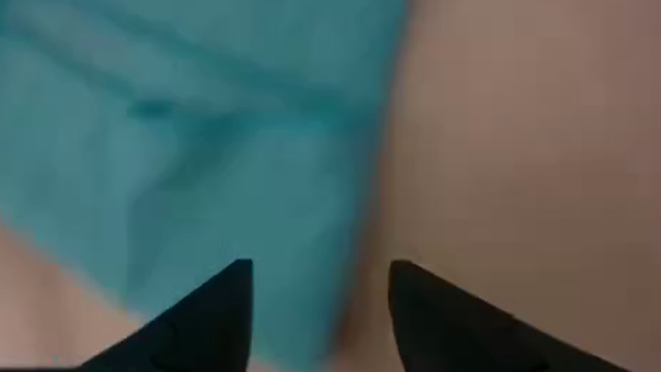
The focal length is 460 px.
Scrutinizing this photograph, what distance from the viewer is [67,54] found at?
7.33 inches

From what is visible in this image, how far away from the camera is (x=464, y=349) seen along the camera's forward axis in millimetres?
73

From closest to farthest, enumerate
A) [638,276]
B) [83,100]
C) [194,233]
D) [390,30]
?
[638,276] < [390,30] < [194,233] < [83,100]

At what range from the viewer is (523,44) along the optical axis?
12.1 centimetres

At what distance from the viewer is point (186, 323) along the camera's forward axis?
0.069 meters

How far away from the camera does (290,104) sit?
0.468 feet

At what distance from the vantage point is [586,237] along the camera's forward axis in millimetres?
113

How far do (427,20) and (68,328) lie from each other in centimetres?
17.8

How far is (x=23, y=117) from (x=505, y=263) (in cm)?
20.3

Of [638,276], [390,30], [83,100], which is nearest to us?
[638,276]

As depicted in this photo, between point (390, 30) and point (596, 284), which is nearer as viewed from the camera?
point (596, 284)

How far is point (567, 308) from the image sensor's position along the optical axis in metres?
0.113

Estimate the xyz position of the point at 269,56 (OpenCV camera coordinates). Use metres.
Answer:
(-0.020, -0.041, 0.147)

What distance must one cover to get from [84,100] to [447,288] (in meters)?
0.162

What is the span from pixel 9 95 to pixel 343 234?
0.173 m

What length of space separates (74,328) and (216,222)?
3.43 inches

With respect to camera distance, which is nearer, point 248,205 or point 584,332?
point 584,332

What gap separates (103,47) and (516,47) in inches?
5.90

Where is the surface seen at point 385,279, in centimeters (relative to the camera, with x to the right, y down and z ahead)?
(1.5, 2.6, 13.0)

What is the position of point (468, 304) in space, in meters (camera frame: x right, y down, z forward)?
(0.024, 0.021, 0.082)

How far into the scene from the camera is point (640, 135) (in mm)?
111

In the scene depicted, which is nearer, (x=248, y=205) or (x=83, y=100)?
(x=248, y=205)

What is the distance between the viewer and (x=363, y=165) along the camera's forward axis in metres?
0.134
